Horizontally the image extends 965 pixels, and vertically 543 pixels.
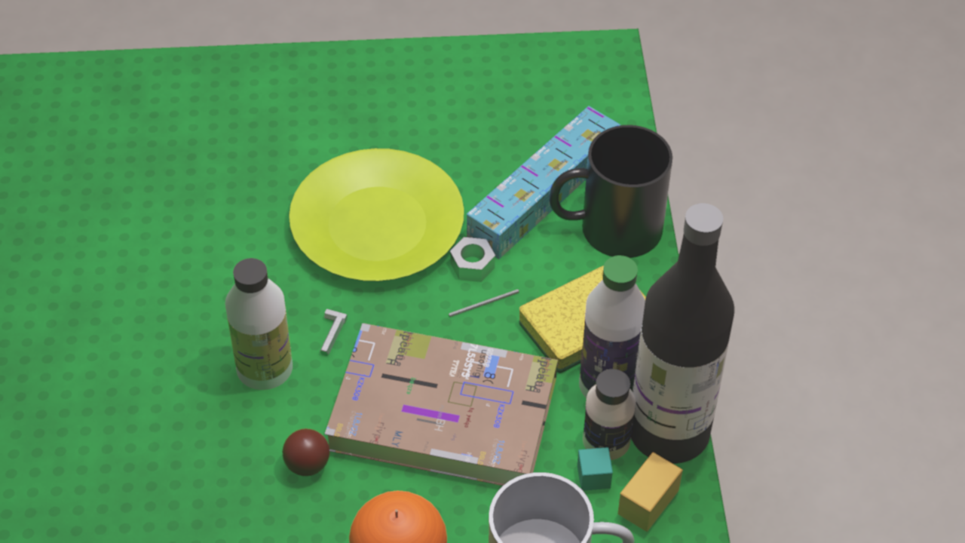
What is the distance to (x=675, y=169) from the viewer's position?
2.842m

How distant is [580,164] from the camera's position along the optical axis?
178.2cm

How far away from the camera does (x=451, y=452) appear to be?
1569mm

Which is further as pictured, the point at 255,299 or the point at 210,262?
the point at 210,262

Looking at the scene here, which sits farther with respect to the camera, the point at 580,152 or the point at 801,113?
the point at 801,113

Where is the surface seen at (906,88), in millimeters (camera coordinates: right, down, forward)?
(720, -310, 2963)

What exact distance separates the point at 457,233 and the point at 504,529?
334 millimetres

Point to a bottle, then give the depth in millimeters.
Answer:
(609, 414), 1546 millimeters

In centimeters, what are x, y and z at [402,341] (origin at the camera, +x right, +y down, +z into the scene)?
(-7.5, 6.6, 164.7)

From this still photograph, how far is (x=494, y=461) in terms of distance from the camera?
1.563 metres

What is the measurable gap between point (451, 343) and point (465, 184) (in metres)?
0.228

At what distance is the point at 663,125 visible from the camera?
9.526ft

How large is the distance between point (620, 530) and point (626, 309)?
0.637 feet

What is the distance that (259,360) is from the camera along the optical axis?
1607mm

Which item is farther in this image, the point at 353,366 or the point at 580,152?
the point at 580,152

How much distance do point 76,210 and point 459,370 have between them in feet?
1.478

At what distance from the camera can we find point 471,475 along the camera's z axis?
1.582 metres

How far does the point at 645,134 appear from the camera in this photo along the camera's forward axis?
1.717m
